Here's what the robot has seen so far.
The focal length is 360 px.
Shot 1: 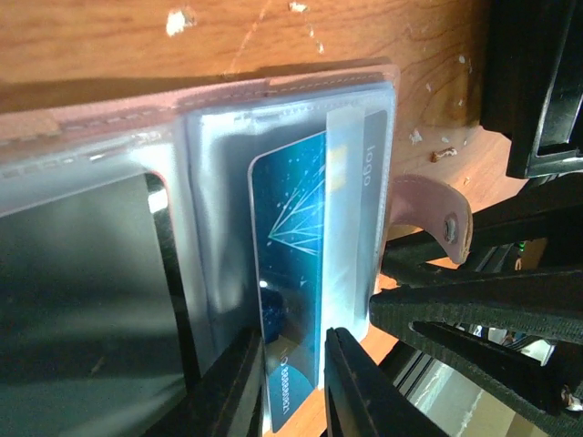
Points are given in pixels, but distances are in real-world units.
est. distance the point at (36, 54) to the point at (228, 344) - 3in
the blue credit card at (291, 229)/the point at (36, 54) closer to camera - The point at (36, 54)
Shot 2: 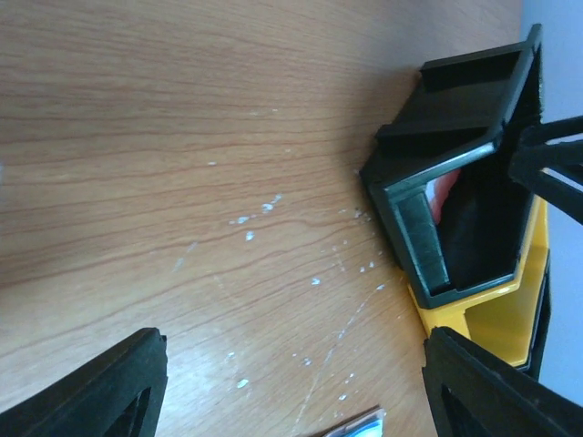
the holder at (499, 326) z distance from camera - 13in
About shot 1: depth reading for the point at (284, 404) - 4in
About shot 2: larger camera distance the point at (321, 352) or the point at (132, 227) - The point at (321, 352)
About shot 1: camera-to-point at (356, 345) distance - 3in
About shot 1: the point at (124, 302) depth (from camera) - 3in
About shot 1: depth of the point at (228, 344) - 3in
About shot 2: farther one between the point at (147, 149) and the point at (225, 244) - The point at (225, 244)
